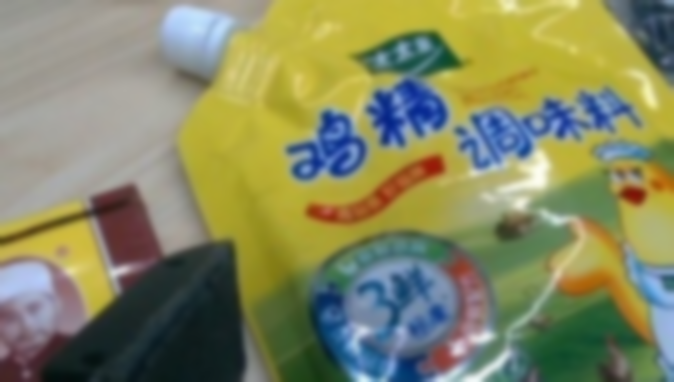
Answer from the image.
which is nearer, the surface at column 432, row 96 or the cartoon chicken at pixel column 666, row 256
cartoon chicken at pixel column 666, row 256
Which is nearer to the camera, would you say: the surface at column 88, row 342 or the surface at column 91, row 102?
surface at column 88, row 342
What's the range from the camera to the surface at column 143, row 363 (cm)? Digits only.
6.8
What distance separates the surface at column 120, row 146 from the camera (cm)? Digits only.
19.6
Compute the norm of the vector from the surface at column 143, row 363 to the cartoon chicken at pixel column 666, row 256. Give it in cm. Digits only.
12.9
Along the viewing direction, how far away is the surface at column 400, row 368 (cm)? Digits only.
13.4
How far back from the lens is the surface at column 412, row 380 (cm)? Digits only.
13.2
